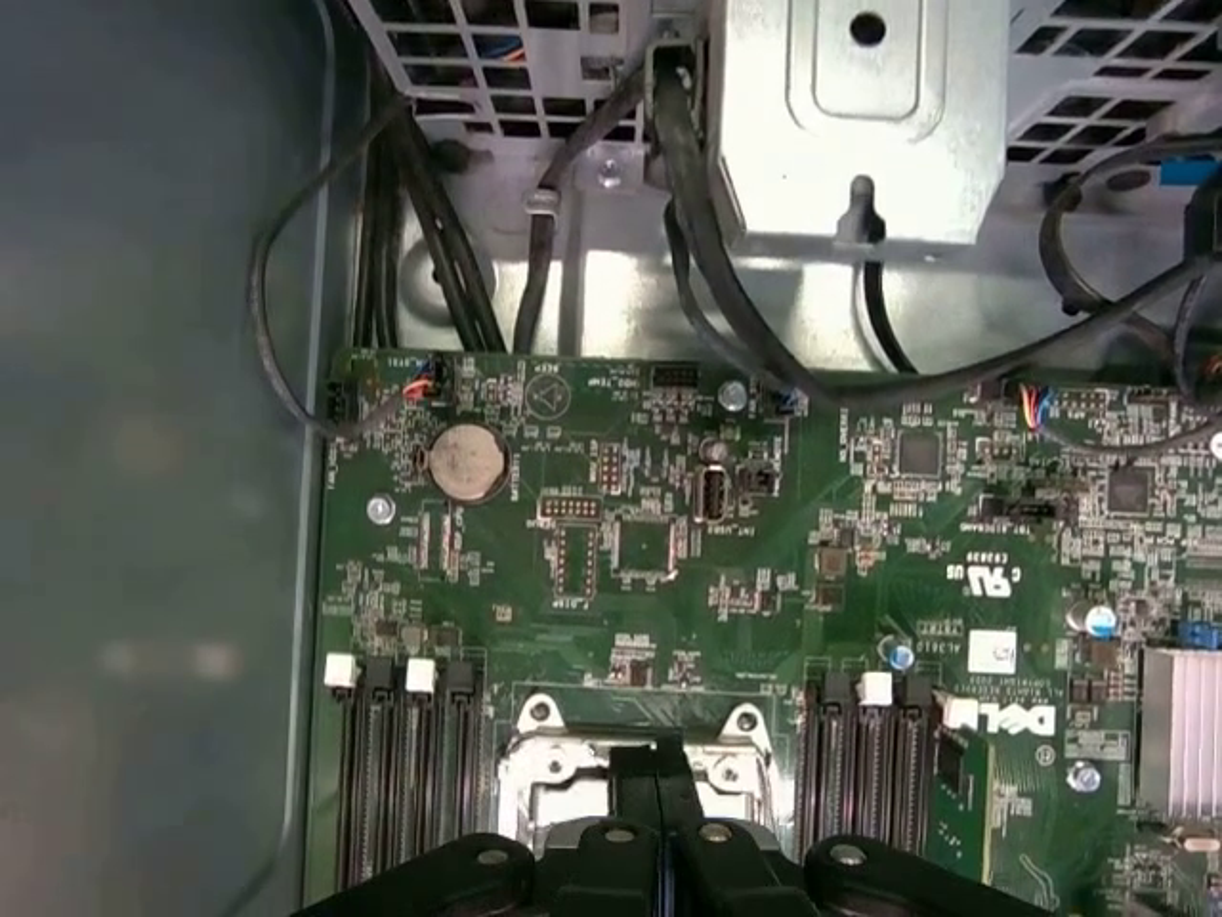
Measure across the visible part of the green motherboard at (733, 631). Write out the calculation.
Physical span: about 23.8 cm
Edge pixels: (318, 624), (1210, 640)
Apparent span = sqrt((1210 - 318)^2 + (640 - 624)^2) = 892 px
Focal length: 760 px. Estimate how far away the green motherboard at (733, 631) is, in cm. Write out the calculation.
Distance from the camera = focal length * physical span / apparent span = 760 * 23.8 / 892 = 20.3 cm
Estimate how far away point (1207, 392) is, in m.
0.201
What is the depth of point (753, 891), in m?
0.089
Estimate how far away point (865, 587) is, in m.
0.206
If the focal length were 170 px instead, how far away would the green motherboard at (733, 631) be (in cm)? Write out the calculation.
Distance from the camera = focal length * physical span / apparent span = 170 * 23.8 / 892 = 4.5 cm
